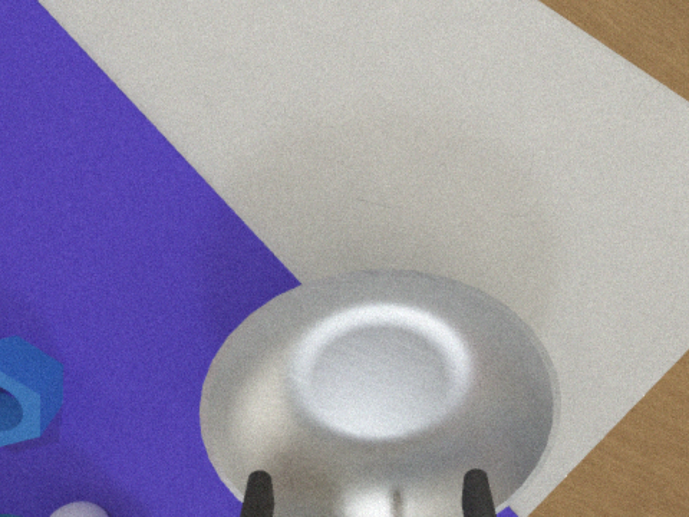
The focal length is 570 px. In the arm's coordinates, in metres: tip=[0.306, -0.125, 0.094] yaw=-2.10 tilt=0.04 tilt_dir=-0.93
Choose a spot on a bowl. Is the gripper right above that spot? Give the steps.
Bowl: pixel (381, 397)
Spot straight below the gripper: (362, 284)
Offset right in the picture ≈ 0.008 m
Offset up in the picture ≈ -0.064 m
Picture right, in the arm's axes = (cos(yaw), sin(yaw)) = (cos(-2.10), sin(-2.10)) = (-0.505, -0.863)
Picture up, in the arm's axes = (-sin(yaw), cos(yaw)) = (0.863, -0.505)
Move = offset right · picture right + offset up · picture up = 0.008 · (-0.505, -0.863) + (-0.064) · (0.863, -0.505) = (-0.059, 0.025) m
Target = tip + move = (0.306, -0.125) + (-0.059, 0.025) = (0.247, -0.100) m
Length of the move = √((-0.059)² + 0.025²) = 0.064 m
Lined up (within 0.02 m)? 0.064 ≥ 0.02, so no
